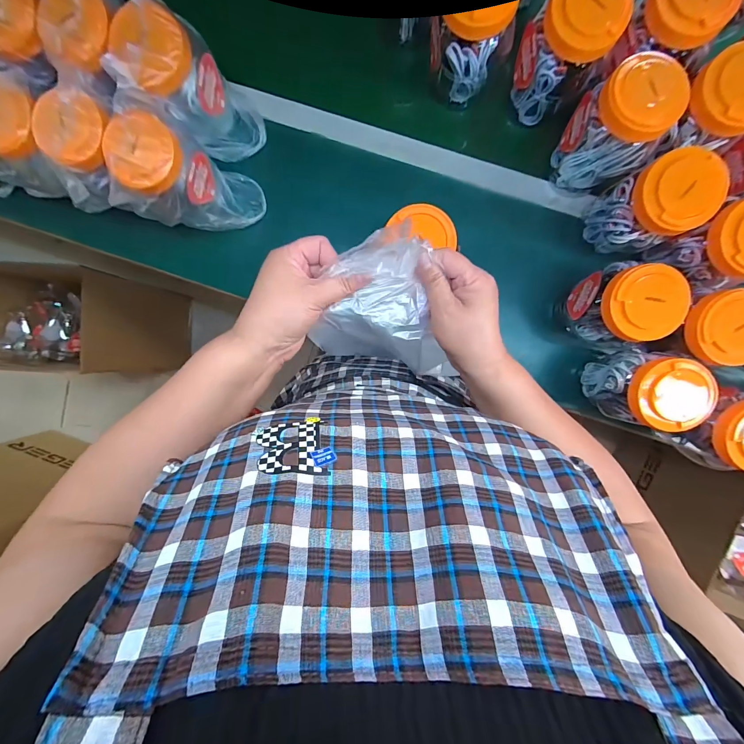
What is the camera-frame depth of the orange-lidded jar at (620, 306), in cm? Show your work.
Edges: (564, 315), (691, 289)
Physical size across the view ≈ 18.5 cm
Apparent size = √((691 − 564)² + (315 − 289)²) = 130 px
Focal length ≈ 340 px
Distance = focal length × physical size / apparent size = 340 × 18.5 / 130 = 48.4 cm
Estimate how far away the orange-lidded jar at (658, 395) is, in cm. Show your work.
Edges: (580, 376), (718, 401)
Physical size across the view ≈ 20.0 cm
Apparent size = √((718 − 580)² + (401 − 376)²) = 140 px
Distance = focal length × physical size / apparent size = 340 × 20.0 / 140 = 48.6 cm
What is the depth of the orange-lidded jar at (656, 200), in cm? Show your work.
Edges: (594, 248), (725, 162)
Physical size across the view ≈ 21.4 cm
Apparent size = √((725 − 594)² + (248 − 162)²) = 157 px
Distance = focal length × physical size / apparent size = 340 × 21.4 / 157 = 46.3 cm
